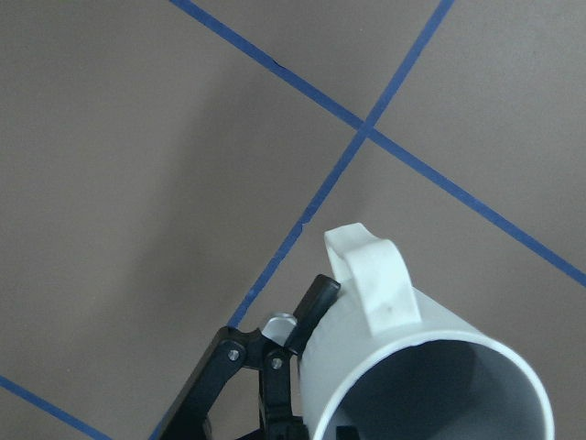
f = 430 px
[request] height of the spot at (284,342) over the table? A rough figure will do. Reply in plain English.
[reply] Relative to the table, the height of the spot at (284,342) is 0.20 meters.
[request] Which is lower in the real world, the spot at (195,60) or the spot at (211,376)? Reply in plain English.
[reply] The one that's lower is the spot at (195,60).
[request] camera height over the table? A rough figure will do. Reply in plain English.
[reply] The camera is 0.39 meters above the table.
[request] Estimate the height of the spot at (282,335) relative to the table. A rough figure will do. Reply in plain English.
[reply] Relative to the table, the height of the spot at (282,335) is 0.20 meters.
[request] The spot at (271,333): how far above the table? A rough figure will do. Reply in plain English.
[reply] Measured up from the table, the spot at (271,333) is at 0.20 meters.
